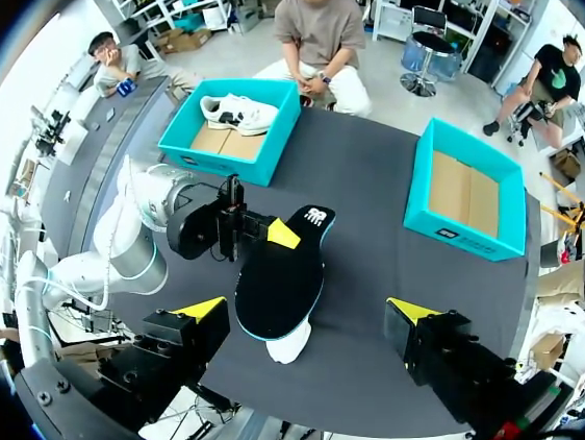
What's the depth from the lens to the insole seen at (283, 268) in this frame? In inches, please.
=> 9.1 in
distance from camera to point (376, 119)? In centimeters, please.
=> 153.7 cm
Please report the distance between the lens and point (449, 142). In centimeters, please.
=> 51.5 cm
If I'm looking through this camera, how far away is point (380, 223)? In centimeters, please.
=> 55.5 cm
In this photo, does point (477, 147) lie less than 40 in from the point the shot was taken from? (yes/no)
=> yes
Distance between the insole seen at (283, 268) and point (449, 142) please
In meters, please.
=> 0.634 m
